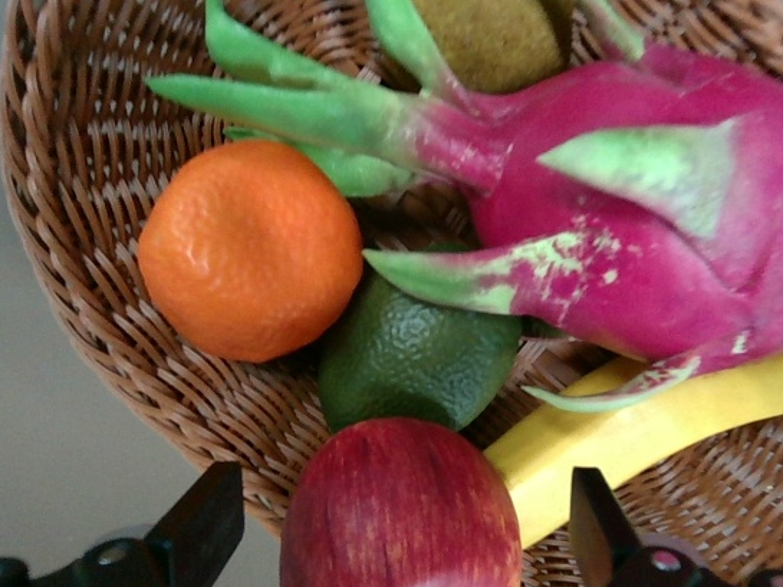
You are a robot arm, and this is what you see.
Query: For the orange tangerine at column 252, row 247, give the up-or-down offset from the gripper's boresight in the wrist image.
Result: up by 7.4 cm
Query: How far is the brown kiwi at column 482, row 10 displaced vertically from the end effector's aim, in the end effector frame?
Result: up by 14.8 cm
Query: Is the red apple at column 402, row 527 less than 4 cm away from the gripper tips or not? Answer yes or no.
Result: yes
Query: am i left of the brown kiwi at column 482, row 10
Answer yes or no.
Result: yes
Query: How much reach is still needed along the approach axis to get level with the brown kiwi at column 482, row 10?
Result: about 2.3 cm
Query: Lateral offset, tool tip to the orange tangerine at column 252, row 247?
Result: left by 4.3 cm
